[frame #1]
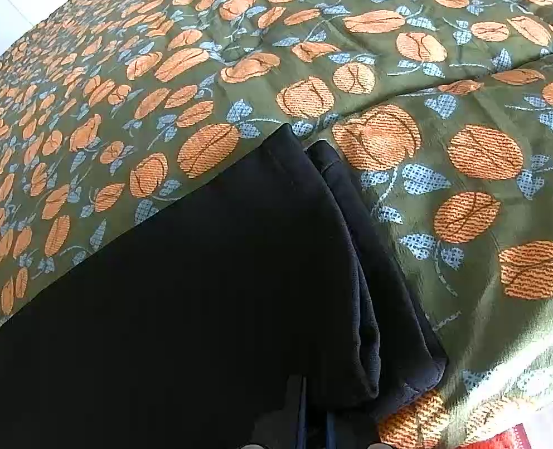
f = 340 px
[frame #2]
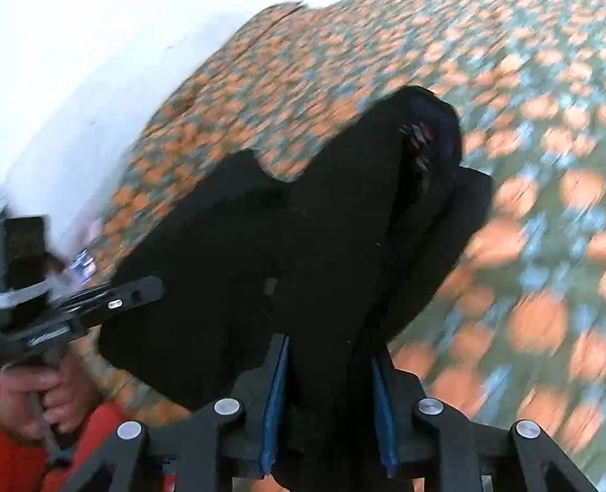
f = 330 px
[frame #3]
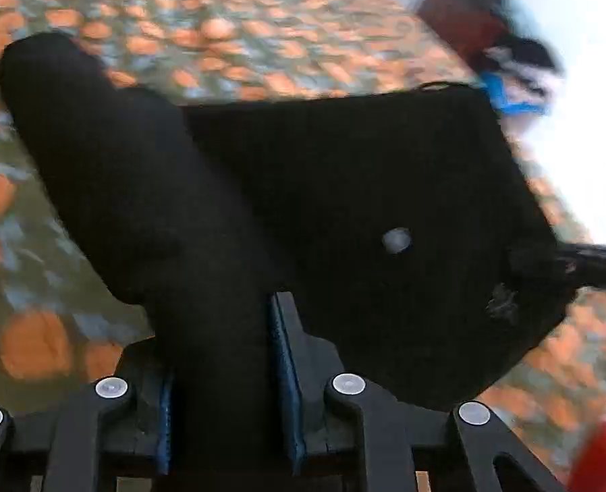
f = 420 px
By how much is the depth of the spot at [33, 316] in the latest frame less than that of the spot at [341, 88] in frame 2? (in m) 0.416
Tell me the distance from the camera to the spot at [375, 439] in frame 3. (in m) 0.069
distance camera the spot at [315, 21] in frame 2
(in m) 1.197
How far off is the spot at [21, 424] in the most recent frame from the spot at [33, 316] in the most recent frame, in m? 0.213
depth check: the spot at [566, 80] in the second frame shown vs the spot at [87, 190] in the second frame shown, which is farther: spot at [87, 190] in the second frame shown
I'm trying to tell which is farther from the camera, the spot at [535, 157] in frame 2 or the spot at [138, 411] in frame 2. spot at [138, 411] in frame 2
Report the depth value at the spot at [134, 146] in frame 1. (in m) 0.248
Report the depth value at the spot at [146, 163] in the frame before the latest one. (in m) 0.819
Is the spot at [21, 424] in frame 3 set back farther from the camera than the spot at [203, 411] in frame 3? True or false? false
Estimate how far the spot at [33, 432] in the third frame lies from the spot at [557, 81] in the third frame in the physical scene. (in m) 2.125
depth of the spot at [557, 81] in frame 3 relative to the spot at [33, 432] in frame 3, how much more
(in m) 1.515
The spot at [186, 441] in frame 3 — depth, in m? 0.086
